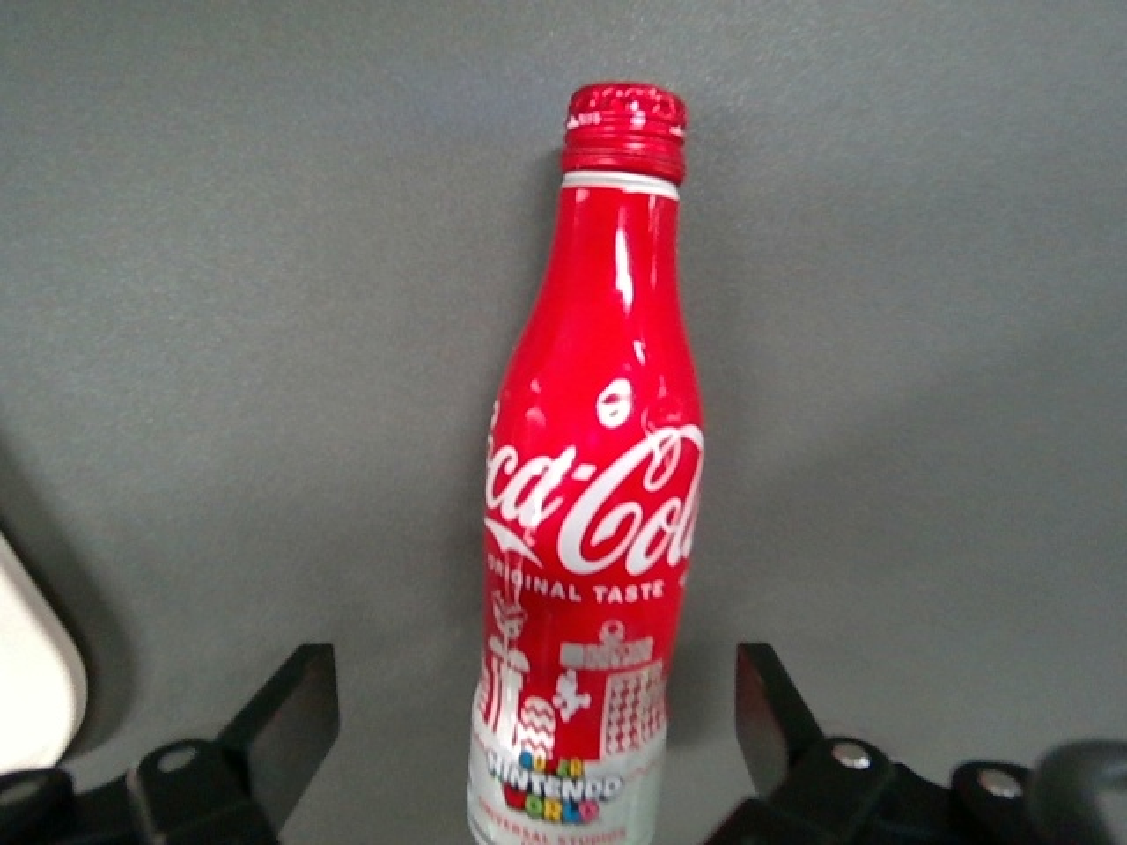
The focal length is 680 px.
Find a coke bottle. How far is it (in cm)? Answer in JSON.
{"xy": [589, 529], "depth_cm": 14.2}
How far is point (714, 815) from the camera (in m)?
0.21
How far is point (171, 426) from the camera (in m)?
0.18
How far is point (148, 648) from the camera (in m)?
0.19
